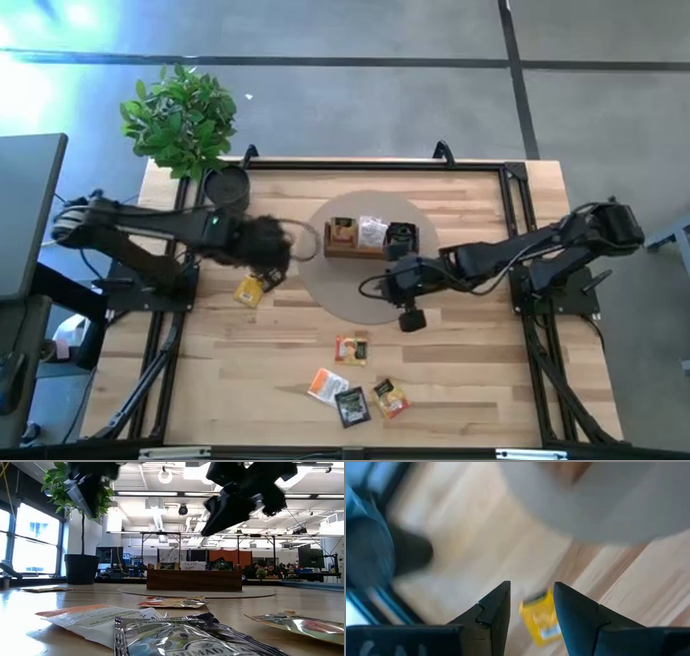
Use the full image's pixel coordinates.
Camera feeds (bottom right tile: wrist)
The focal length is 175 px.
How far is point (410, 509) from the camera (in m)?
0.33
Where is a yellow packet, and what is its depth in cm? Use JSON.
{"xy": [542, 618], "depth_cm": 27.4}
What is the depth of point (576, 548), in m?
0.27
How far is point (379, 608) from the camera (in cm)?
32.7
